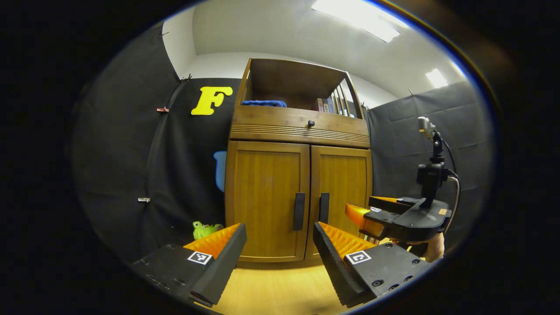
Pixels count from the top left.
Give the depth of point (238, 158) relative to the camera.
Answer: 447 mm.
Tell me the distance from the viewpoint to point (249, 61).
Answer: 607 mm.
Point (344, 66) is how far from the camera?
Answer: 1724 mm.
